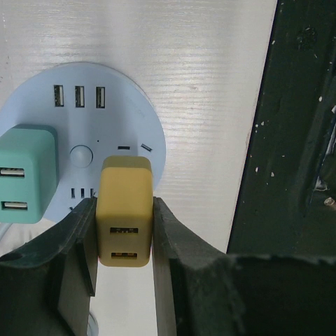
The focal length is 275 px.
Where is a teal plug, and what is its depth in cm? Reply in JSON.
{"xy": [20, 173], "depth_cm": 12.6}
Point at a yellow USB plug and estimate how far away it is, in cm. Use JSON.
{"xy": [125, 210], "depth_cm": 11.8}
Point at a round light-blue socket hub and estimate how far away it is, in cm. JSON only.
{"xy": [128, 111], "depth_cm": 16.2}
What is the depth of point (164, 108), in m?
0.191
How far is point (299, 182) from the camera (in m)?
0.222
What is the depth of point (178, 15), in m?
0.168
